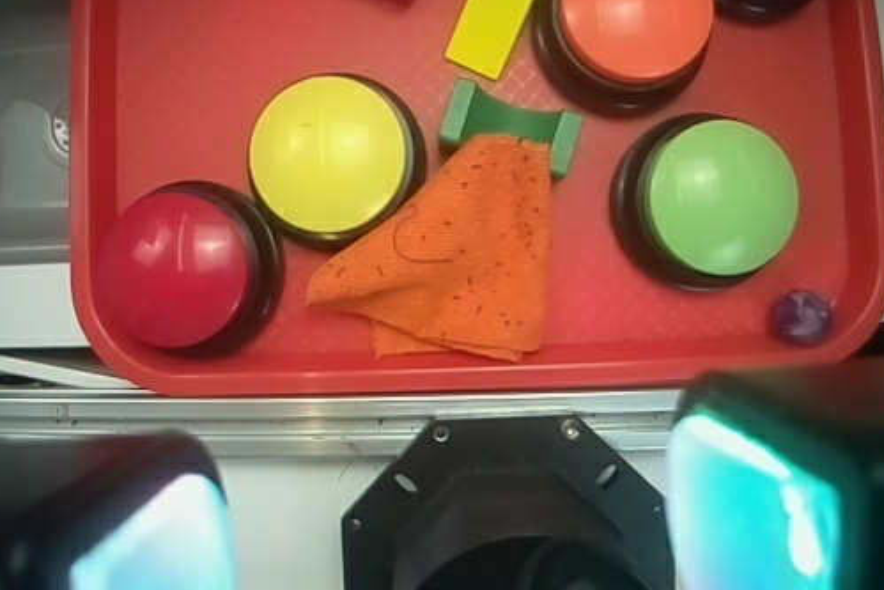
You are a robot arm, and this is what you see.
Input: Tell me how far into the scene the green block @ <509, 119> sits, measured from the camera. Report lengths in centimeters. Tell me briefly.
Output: The green block @ <509, 119> lies at roughly 27.4 cm from the camera.
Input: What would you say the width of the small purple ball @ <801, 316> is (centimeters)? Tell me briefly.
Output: Side to side, the width of the small purple ball @ <801, 316> is about 3.0 cm.
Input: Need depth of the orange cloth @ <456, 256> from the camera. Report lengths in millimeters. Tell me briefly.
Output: From the viewpoint of this photo, the orange cloth @ <456, 256> is 266 mm away.
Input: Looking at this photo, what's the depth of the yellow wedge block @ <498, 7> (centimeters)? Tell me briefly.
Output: The camera is separated from the yellow wedge block @ <498, 7> by 27.8 cm.
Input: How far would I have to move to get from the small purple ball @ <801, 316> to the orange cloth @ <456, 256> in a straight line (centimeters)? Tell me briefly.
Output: The small purple ball @ <801, 316> and the orange cloth @ <456, 256> are 16.9 cm apart.
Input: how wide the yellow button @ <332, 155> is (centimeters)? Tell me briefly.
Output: The estimated width of the yellow button @ <332, 155> is 7.6 cm.
